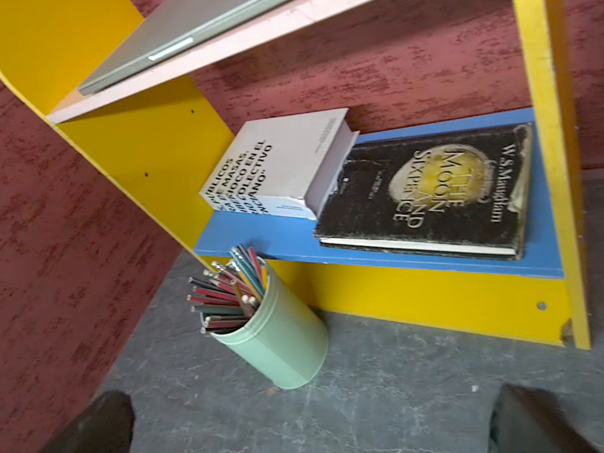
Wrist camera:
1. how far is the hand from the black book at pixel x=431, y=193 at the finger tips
~35 cm
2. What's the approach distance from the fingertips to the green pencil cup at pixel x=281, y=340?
~29 cm
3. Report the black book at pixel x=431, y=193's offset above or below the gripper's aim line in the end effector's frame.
down by 10 cm
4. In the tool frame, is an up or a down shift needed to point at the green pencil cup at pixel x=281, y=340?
down
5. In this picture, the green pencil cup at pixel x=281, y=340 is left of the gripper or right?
left
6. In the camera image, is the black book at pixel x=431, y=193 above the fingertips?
yes
